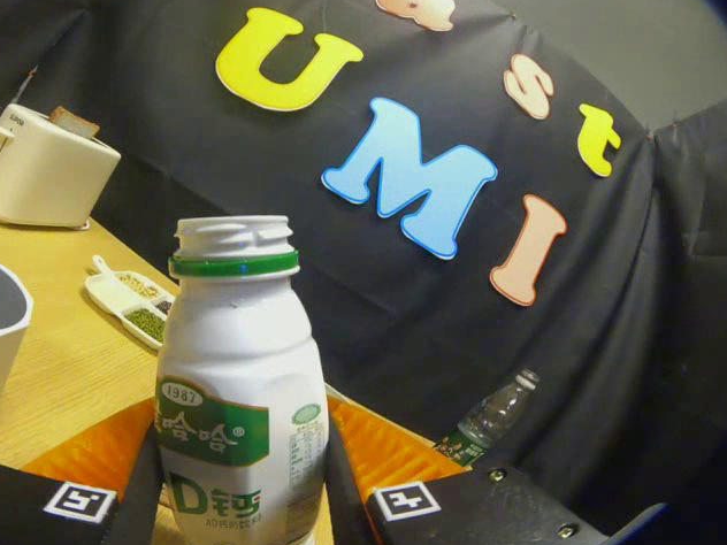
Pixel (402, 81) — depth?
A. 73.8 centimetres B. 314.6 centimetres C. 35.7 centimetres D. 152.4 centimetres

A

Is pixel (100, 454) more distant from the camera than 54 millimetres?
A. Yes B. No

A

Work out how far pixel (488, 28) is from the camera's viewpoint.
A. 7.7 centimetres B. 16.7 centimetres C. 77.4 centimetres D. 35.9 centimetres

C

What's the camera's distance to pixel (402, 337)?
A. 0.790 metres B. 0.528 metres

A

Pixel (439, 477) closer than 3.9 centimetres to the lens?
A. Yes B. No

B

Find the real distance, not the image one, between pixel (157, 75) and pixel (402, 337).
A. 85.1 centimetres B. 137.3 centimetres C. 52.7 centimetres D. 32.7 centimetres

A

